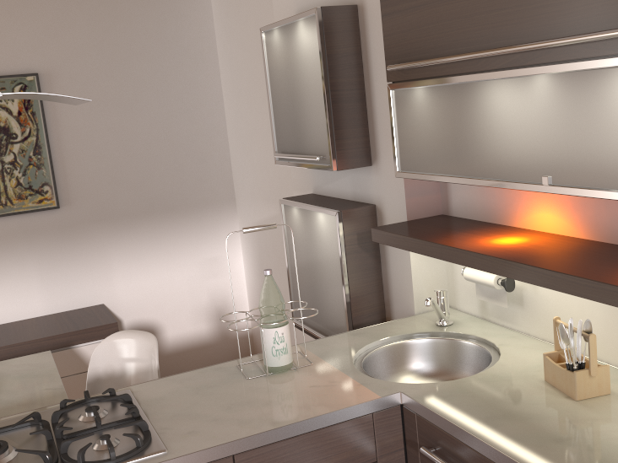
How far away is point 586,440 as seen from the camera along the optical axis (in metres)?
1.68

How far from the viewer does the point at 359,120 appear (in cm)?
281

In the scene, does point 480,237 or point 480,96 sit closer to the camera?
point 480,96

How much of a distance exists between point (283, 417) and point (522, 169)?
888mm

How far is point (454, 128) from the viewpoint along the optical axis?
205 centimetres

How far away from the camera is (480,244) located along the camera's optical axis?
2.16m

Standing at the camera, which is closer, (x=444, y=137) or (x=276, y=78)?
(x=444, y=137)

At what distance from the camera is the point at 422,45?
6.95ft

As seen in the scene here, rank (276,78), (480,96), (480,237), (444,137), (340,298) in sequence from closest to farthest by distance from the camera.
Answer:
(480,96) < (444,137) < (480,237) < (340,298) < (276,78)

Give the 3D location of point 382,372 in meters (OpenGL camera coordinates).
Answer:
(0.24, -0.47, -2.48)

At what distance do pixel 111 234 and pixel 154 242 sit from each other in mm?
279

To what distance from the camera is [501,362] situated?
220 centimetres

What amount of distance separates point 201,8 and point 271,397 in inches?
128

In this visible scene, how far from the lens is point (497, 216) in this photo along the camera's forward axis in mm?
2442

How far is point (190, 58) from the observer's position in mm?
4744

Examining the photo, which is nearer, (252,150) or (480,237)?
(480,237)

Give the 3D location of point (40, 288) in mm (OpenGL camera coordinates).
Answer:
(-1613, -345, -4546)

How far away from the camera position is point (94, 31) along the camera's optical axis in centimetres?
449

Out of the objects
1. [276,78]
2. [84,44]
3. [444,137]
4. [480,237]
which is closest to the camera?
[444,137]

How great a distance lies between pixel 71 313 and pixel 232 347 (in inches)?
43.8

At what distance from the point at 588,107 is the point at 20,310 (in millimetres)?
3800

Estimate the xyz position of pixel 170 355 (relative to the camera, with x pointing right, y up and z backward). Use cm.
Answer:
(-90, -81, -492)

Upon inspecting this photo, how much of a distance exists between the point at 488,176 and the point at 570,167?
0.30 metres
